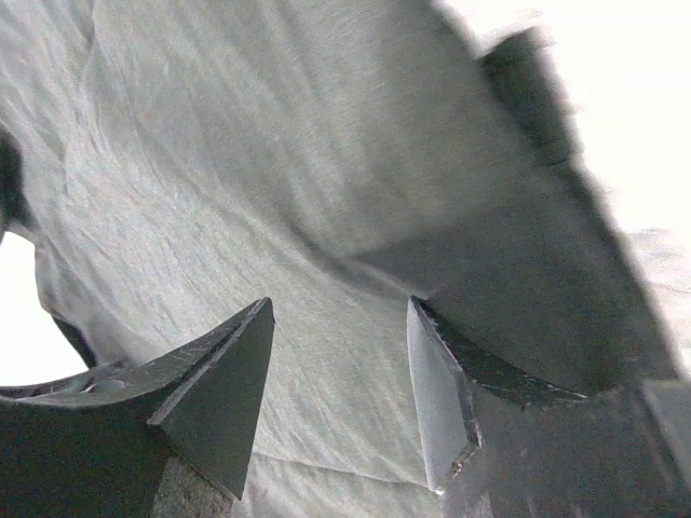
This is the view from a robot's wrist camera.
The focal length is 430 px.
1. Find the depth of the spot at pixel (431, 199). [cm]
Approximately 12.3 centimetres.
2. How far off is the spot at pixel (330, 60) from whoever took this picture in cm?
It's about 12.4 centimetres away.
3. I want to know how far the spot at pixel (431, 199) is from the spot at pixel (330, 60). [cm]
That's roughly 5.0 centimetres.
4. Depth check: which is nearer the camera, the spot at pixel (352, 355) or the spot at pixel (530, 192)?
Looks like the spot at pixel (530, 192).
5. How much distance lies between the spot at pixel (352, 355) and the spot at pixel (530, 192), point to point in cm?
Looks like 11.1 centimetres.
